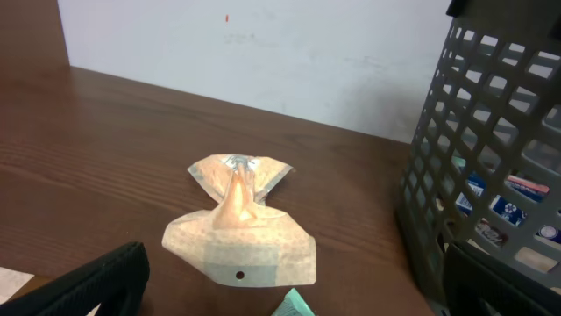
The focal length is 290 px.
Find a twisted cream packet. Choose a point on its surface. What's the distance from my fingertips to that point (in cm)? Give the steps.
Where the fingertips would meet: at (279, 259), depth ≈ 9.5 cm
Twisted cream packet: at (240, 240), depth ≈ 25.9 cm
Forward = object depth − fingertip depth = 25.9 − 9.5 = 16.4 cm
Right of the fingertips ≈ -3.7 cm
Down from the fingertips ≈ 4.1 cm
Straight-line distance = √(forward² + right² + down²) = √(16.4² + (-3.7)² + 4.1²) = 17.3 cm
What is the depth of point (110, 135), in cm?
43.1
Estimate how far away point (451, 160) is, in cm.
26.1
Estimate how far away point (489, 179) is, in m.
0.203
